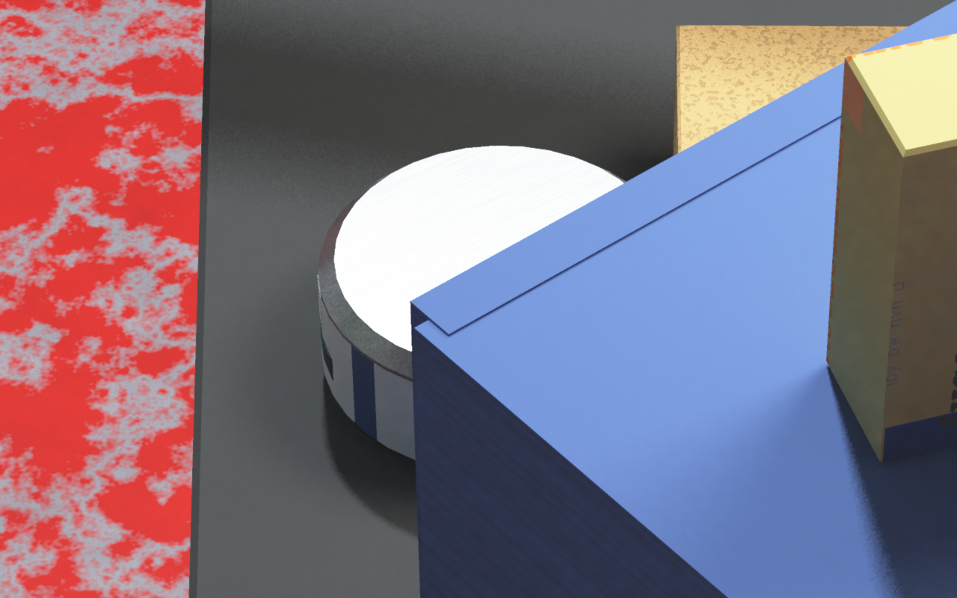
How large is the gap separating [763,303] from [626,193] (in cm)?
3.9

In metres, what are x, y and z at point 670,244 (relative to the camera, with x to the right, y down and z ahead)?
(0.036, -0.010, 0.764)

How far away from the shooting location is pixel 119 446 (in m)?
2.22

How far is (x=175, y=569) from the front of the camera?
214.9 centimetres

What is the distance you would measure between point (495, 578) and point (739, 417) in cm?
6.6

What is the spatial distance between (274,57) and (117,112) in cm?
137.3

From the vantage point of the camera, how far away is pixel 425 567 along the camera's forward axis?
31.15 inches

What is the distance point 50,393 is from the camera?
224.8 centimetres

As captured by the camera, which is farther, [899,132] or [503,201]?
[503,201]

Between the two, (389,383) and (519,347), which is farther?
(389,383)

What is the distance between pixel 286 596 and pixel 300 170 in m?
0.15

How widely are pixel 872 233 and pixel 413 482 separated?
0.27m

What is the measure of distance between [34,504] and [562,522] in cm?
147.3

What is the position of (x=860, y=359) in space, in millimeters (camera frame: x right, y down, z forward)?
(67, 11, 718)

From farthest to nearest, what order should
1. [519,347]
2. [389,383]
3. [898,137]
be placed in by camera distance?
[389,383]
[519,347]
[898,137]

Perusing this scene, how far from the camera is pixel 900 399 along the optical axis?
71.1cm

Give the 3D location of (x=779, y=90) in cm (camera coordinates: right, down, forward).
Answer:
(7.2, -5.0, 98.1)

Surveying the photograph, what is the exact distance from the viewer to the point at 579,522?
2.396ft

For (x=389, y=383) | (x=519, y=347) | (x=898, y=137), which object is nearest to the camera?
(x=898, y=137)

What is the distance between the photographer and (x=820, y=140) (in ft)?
2.58

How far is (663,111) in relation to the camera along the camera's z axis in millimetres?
1042

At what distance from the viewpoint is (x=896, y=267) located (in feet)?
2.26
